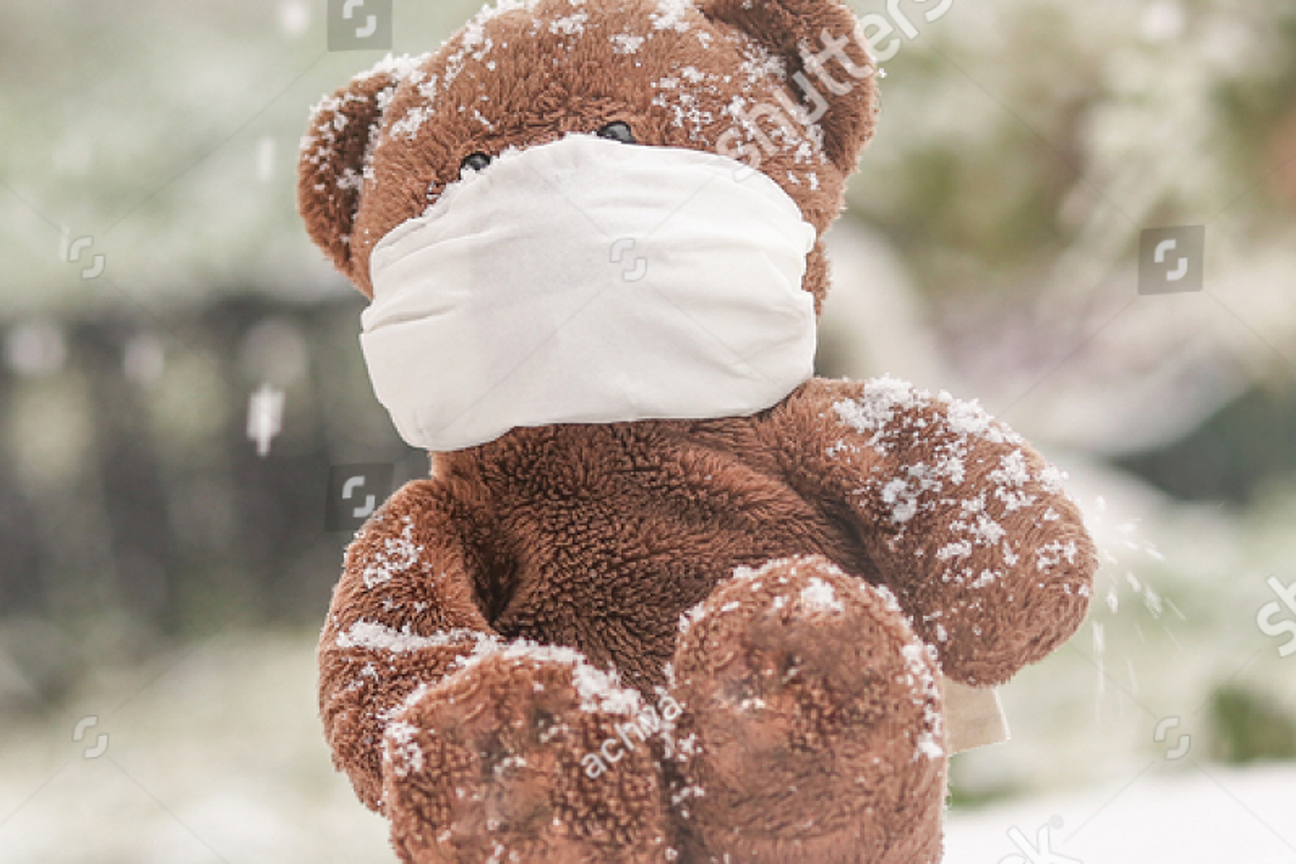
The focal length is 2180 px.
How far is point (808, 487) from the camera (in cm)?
52.6
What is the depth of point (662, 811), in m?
0.474
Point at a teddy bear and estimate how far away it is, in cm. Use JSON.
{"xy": [656, 496], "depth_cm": 52.5}
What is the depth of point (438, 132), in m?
0.542
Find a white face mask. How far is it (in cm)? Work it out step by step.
Pixel: (587, 297)
Edges: (364, 326), (802, 263)
Span in pixels = sqrt((802 - 364)**2 + (326 - 263)**2) = 443 px
Physical span ~ 10.5 cm
Depth = focal length * physical span / span in pixels = 2180 * 10.5 / 443 = 51.7 cm
